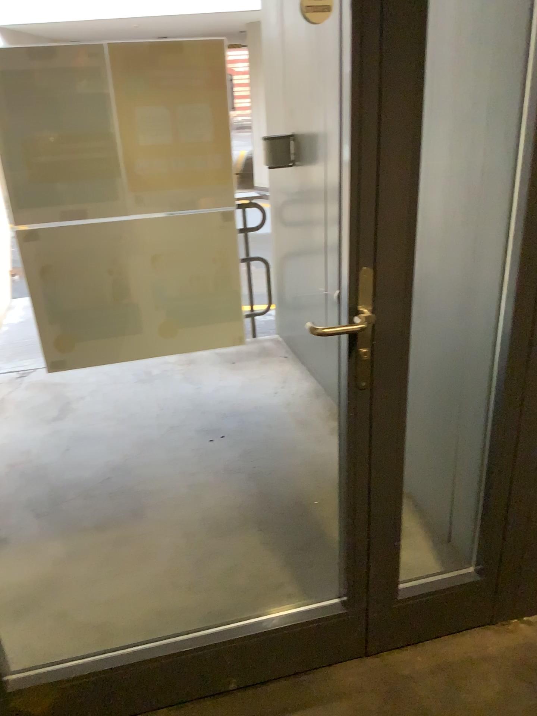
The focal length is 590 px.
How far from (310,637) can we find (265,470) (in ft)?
3.29

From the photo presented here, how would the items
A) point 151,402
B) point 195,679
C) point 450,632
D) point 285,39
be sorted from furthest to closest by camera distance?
point 151,402
point 285,39
point 450,632
point 195,679

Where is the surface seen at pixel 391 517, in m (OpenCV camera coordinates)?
(0.32, 0.43, 1.54)

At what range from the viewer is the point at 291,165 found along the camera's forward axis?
297cm

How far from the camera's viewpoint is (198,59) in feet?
3.57

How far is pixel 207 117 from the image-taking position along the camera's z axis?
1126mm

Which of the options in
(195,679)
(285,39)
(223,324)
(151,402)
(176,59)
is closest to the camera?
(176,59)

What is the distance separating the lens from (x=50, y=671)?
1.51m

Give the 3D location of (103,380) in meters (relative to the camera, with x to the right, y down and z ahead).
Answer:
(-0.94, 0.17, 3.42)

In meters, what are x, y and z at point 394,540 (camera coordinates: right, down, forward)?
(0.34, 0.51, 1.59)

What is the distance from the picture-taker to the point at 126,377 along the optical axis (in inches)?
137

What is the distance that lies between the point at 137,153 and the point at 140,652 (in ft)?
4.03

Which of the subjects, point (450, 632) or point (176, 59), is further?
point (450, 632)

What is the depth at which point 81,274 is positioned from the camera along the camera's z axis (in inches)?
46.7

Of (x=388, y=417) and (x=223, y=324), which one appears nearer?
(x=223, y=324)

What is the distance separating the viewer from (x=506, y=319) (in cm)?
150

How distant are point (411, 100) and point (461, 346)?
35.5 inches

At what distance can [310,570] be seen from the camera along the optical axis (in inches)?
80.5

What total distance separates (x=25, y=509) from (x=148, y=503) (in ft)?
1.65

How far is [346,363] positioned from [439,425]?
824 mm

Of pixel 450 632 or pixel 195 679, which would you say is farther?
pixel 450 632

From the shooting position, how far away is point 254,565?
2082mm

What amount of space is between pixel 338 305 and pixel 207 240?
662mm
